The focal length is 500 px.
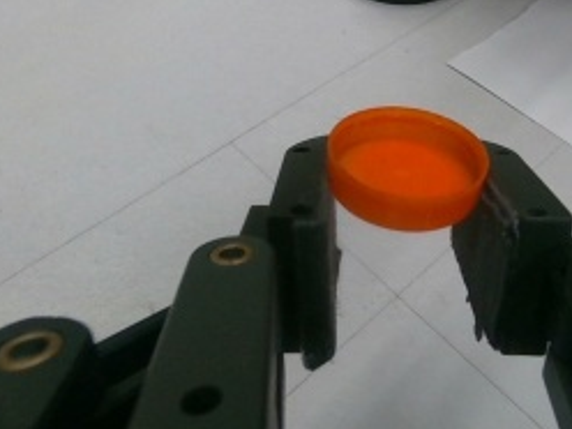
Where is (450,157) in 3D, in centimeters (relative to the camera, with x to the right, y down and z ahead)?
(3.5, -1.2, 10.4)

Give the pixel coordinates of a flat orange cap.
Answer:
(404,169)

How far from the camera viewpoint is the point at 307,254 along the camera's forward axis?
0.274 ft

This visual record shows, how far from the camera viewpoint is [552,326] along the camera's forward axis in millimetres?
80

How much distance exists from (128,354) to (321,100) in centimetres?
16.0

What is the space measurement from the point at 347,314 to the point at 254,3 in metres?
0.174

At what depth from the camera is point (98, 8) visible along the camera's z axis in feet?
0.871

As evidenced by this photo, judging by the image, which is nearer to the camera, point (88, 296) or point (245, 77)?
point (88, 296)

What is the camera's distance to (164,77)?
23.2cm

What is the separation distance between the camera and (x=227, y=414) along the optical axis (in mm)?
53

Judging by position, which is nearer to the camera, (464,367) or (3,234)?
(464,367)

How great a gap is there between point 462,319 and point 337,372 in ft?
0.141

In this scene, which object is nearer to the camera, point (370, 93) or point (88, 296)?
point (88, 296)

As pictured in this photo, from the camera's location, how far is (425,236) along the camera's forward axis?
172 millimetres

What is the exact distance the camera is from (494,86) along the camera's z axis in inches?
8.33

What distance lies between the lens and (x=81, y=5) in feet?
0.880

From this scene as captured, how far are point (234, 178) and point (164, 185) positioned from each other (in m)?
0.026

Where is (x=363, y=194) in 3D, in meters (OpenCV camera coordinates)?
(0.015, -0.004, 0.094)
